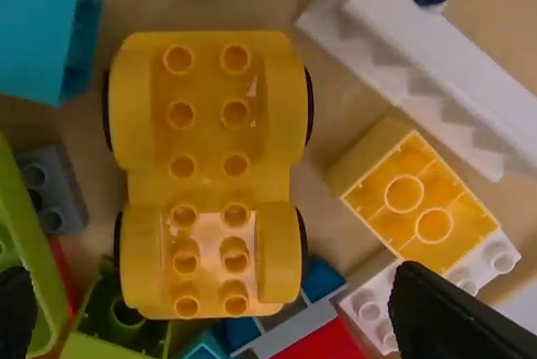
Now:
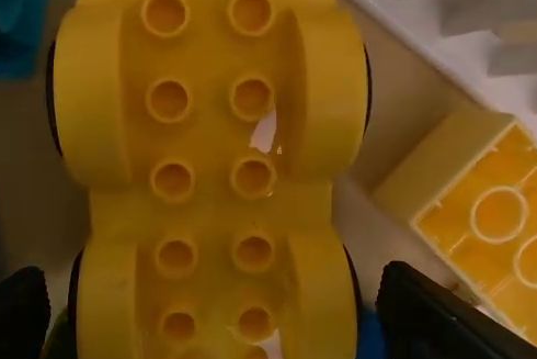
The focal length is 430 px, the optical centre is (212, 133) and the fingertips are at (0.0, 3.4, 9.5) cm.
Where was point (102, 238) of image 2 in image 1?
[135, 204]
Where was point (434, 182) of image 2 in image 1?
[360, 170]
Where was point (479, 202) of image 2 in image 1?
[390, 185]
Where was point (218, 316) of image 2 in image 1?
[212, 257]
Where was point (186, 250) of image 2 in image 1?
[191, 213]
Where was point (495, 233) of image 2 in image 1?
[402, 206]
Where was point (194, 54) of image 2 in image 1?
[198, 88]
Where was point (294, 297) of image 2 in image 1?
[261, 245]
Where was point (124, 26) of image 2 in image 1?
[152, 68]
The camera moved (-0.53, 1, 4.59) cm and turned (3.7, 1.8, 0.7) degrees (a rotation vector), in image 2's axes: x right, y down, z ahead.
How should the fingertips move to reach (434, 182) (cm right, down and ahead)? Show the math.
Same point in image 1: (360, 170)
Lens distortion: small
Without the rotation = (360, 170) rotated by (-3.7, -1.8, -0.7) degrees = (347, 196)
Shift in x = 347 − 434 = -87 px
Pixels from centre = 347 − 212 = 135 px
Depth = (focal length × move right − pixels from centre × move ahead) / shift = (430 × (-0.53) − 135 × 4.59) / (-87) = (-227.9 − 619.65) / (-87) = -847.55 / (-87) = 9.7 cm
Right of the camera = (x − centre x) × depth / focal length = (434 − 212) × 9.7 / 430 = 5.0 cm
Down from the camera = (y − centre y) × depth / focal length = (182 − 133) × 9.7 / 430 = 1.1 cm
Offset = (right, down, depth) − fingertips = (5.0, 1.1, 9.7) − (0.0, 3.4, 9.5) = (5.0, -2.3, 0.2) cm
Between the fingers? no
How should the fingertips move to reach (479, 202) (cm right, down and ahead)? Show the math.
Same point in image 1: (390, 185)
Lens distortion: small
Without the rotation = (390, 185) rotated by (-3.7, -1.8, -0.7) degrees = (377, 211)
Shift in x = 377 − 479 = -102 px
Pixels from centre = 377 − 212 = 165 px
Depth = (focal length × move right − pixels from centre × move ahead) / shift = (430 × (-0.53) − 165 × 4.59) / (-102) = (-227.9 − 757.35) / (-102) = -985.25 / (-102) = 9.7 cm
Right of the camera = (x − centre x) × depth / focal length = (479 − 212) × 9.7 / 430 = 6.0 cm
Down from the camera = (y − centre y) × depth / focal length = (202 − 133) × 9.7 / 430 = 1.6 cm
Offset = (right, down, depth) − fingertips = (6.0, 1.6, 9.7) − (0.0, 3.4, 9.5) = (6.0, -1.8, 0.2) cm
Between the fingers? no
